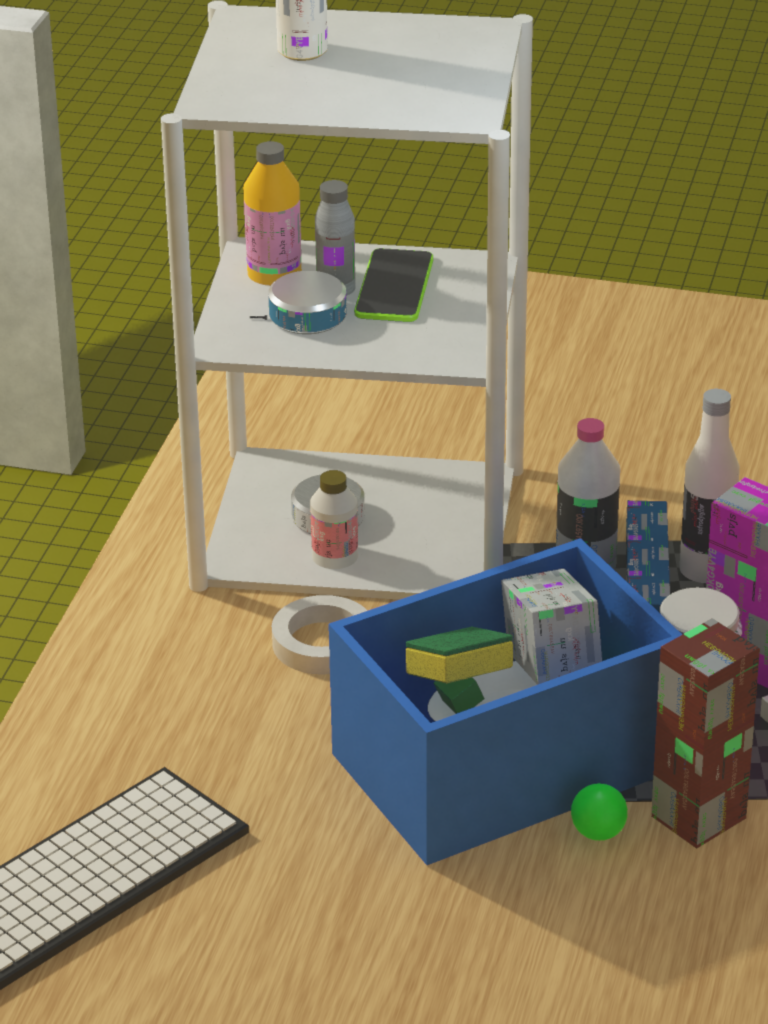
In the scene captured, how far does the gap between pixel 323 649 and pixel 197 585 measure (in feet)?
0.66

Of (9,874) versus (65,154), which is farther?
(65,154)

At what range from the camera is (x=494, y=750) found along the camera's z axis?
111.85 inches

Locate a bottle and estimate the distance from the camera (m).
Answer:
[272, 217], 3.174 m

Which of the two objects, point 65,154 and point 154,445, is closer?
point 154,445

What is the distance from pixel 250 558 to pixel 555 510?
36.9 cm

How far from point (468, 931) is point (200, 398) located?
101.1cm

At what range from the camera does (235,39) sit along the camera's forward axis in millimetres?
3080

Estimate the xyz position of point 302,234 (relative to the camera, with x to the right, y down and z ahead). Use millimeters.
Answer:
(-145, -495, 5164)

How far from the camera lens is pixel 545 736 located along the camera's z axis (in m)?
2.87

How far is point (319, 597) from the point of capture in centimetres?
320.9

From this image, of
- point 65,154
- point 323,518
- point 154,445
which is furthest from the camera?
point 65,154

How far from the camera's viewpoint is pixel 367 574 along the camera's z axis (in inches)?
128.49

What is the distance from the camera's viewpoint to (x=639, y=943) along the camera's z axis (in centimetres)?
278.5

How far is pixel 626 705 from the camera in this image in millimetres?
2904

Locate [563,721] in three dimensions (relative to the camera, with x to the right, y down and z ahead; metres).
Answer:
(0.178, 0.208, 2.870)

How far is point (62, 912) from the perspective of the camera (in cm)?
280.9

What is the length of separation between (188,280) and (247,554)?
397 mm
